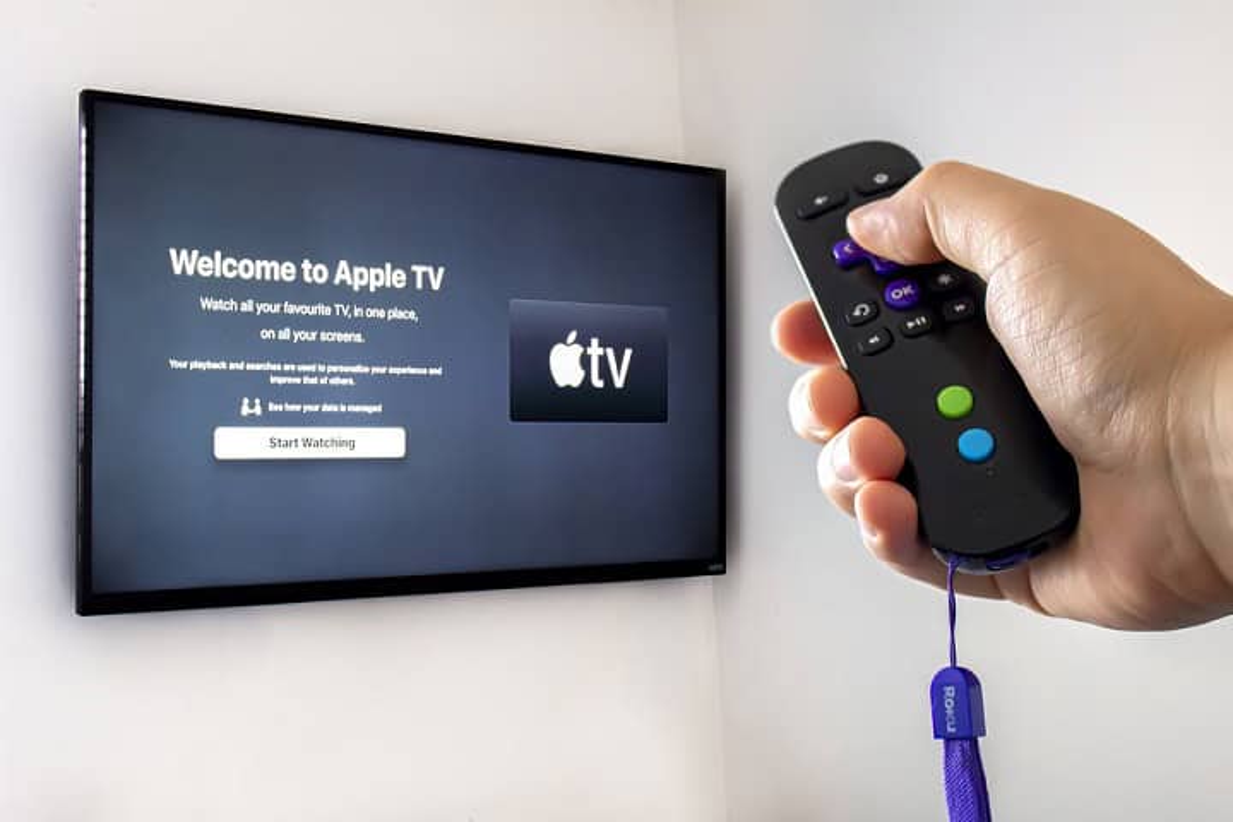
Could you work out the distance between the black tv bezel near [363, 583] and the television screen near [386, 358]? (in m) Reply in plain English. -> ~0.28 metres
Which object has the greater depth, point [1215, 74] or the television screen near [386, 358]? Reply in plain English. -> The television screen near [386, 358], by depth.
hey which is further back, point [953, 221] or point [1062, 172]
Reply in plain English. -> Point [1062, 172] sits farther back.
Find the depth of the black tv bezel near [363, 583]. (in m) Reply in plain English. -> 2.32 metres.
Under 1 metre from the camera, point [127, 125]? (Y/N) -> N
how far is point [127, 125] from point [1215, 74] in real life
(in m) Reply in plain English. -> Somewhere around 1.22 metres.
